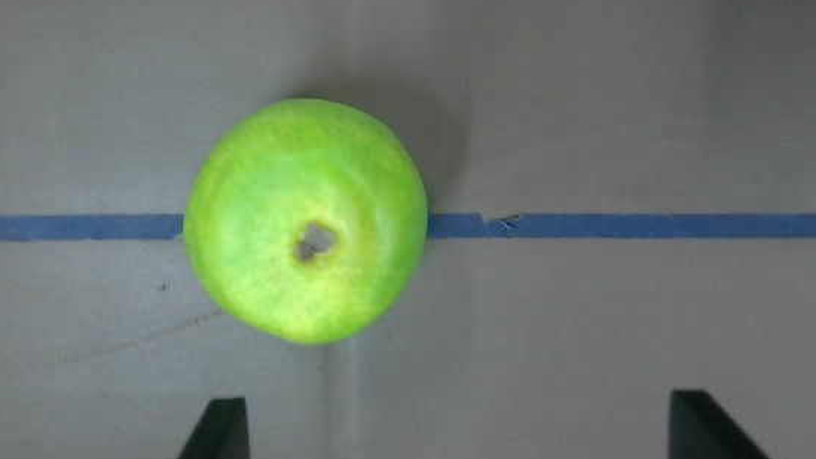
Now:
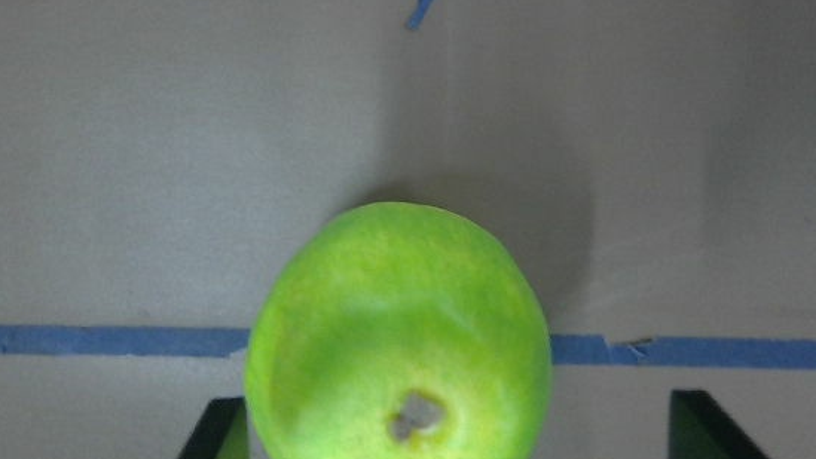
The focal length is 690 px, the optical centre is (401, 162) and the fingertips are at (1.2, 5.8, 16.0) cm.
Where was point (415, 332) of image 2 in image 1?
[313, 177]
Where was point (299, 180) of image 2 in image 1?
[230, 87]
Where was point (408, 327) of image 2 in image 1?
[307, 173]
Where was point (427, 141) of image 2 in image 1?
[335, 53]
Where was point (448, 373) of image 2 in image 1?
[338, 207]
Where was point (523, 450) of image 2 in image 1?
[400, 272]
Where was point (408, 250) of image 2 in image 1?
[309, 120]
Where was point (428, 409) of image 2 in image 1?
[324, 236]
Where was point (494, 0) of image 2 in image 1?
out of view
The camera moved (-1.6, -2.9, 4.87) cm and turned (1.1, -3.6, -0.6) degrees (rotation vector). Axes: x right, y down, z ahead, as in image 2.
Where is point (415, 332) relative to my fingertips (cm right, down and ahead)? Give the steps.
In image 1: (313, 177)
Lens distortion: small
Without the rotation = (313, 177) rotated by (-1.1, 3.6, 0.6) degrees = (357, 189)
Parallax in y = 189 − 332 = -143 px
Pixels from centre = 189 − 162 = 27 px
Depth = (focal length × move down − pixels from centre × move ahead) / parallax = (690 × (-2.9) − 27 × 4.87) / (-143) = (-2001 − 131.49) / (-143) = -2132.49 / (-143) = 14.9 cm
Right of the camera = (x − centre x) × depth / focal length = (415 − 401) × 14.9 / 690 = 0.3 cm
Down from the camera = (y − centre y) × depth / focal length = (332 − 162) × 14.9 / 690 = 3.7 cm
Offset = (right, down, depth) − fingertips = (0.3, 3.7, 14.9) − (1.2, 5.8, 16.0) = (-0.9, -2.1, -1.1) cm
If I closed now, would that point be between the fingertips? no
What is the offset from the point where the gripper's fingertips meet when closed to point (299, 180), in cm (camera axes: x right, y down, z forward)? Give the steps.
In image 1: (230, 87)
Lens distortion: small
Without the rotation = (230, 87) rotated by (-1.1, 3.6, 0.6) degrees = (276, 100)
Parallax in y = 100 − 180 = -80 px
Pixels from centre = 100 − 162 = -62 px
Depth = (focal length × move down − pixels from centre × move ahead) / parallax = (690 × (-2.9) − (-62) × 4.87) / (-80) = (-2001 − (-301.94)) / (-80) = -1699.06 / (-80) = 21.2 cm
Right of the camera = (x − centre x) × depth / focal length = (299 − 401) × 21.2 / 690 = -3.1 cm
Down from the camera = (y − centre y) × depth / focal length = (180 − 162) × 21.2 / 690 = 0.6 cm
Offset = (right, down, depth) − fingertips = (-3.1, 0.6, 21.2) − (1.2, 5.8, 16.0) = (-4.3, -5.2, 5.2) cm
If I closed now, would that point be between the fingertips? no
